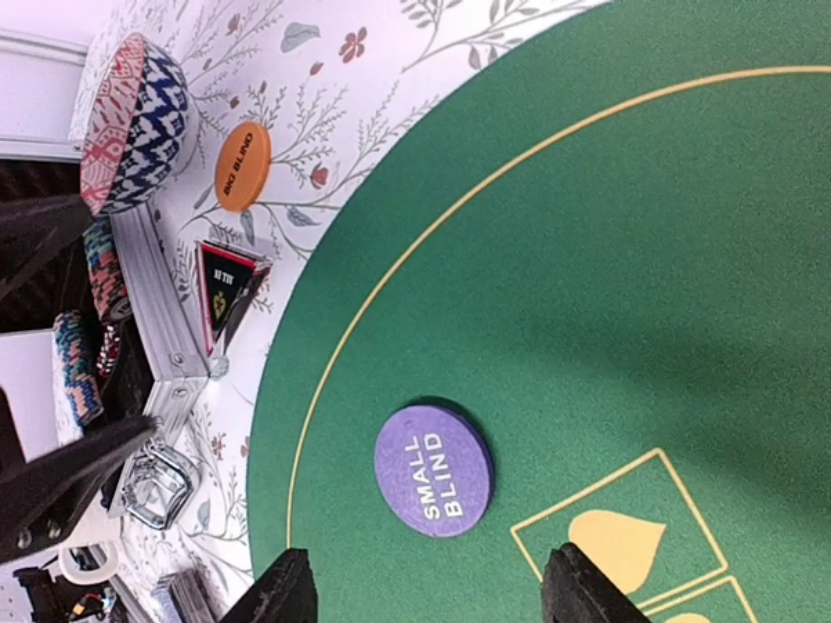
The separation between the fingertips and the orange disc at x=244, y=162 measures 20.4 cm.
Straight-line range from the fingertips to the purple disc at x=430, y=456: 6.0 cm.
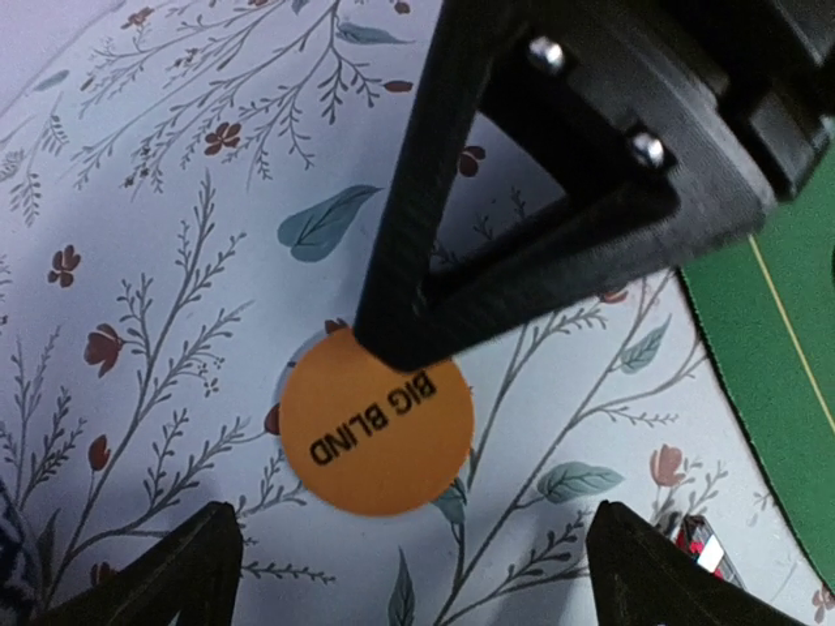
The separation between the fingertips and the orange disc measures 2.5 cm.
